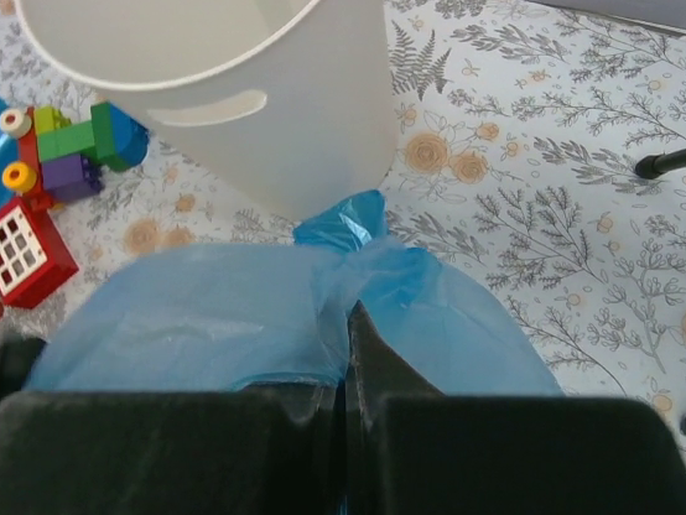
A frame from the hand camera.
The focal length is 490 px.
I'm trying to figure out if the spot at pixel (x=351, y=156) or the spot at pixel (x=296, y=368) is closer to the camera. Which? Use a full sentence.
Of the spot at pixel (x=351, y=156) and the spot at pixel (x=296, y=368), nearest the camera position is the spot at pixel (x=296, y=368).
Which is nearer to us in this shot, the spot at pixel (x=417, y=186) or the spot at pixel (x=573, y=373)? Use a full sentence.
The nearer to the camera, of the spot at pixel (x=417, y=186) and the spot at pixel (x=573, y=373), is the spot at pixel (x=573, y=373).
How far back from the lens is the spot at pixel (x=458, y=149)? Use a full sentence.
Looking through the camera, the spot at pixel (x=458, y=149) is about 43.3 cm away.
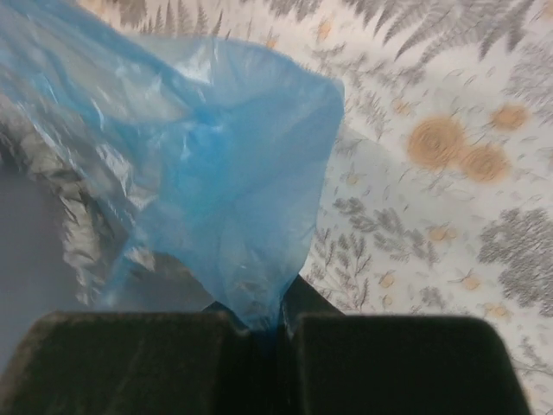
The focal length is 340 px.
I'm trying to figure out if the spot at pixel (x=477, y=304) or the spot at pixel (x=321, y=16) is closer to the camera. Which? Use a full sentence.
Of the spot at pixel (x=477, y=304) and the spot at pixel (x=321, y=16), nearest the camera position is the spot at pixel (x=477, y=304).
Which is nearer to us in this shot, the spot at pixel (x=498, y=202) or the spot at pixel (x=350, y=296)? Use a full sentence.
The nearer to the camera, of the spot at pixel (x=498, y=202) and the spot at pixel (x=350, y=296), is the spot at pixel (x=498, y=202).
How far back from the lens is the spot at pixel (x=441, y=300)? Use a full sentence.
Looking through the camera, the spot at pixel (x=441, y=300) is about 29.2 cm away.
